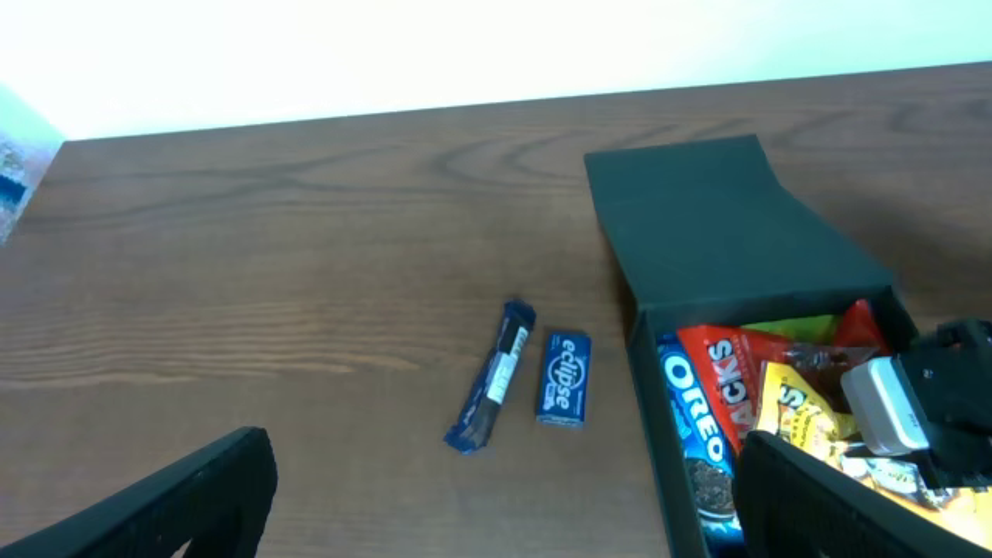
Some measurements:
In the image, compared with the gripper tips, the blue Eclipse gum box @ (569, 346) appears higher.
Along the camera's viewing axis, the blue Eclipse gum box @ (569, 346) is 45 cm out.
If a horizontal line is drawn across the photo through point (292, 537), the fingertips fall above it.
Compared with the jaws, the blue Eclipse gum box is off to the right.
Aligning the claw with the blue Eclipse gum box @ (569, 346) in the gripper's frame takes 6 cm to the right and 18 cm down.
